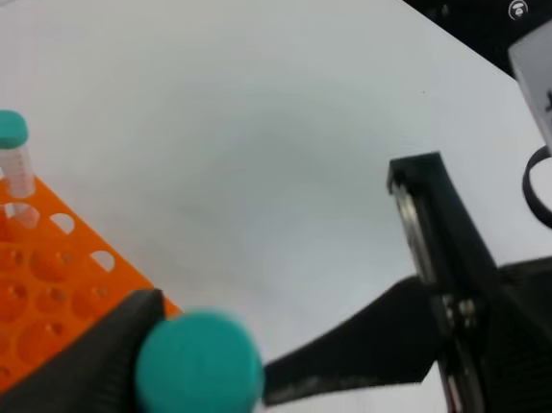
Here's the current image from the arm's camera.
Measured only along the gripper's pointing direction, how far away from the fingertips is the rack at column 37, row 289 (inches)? 7
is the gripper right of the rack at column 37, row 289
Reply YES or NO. YES
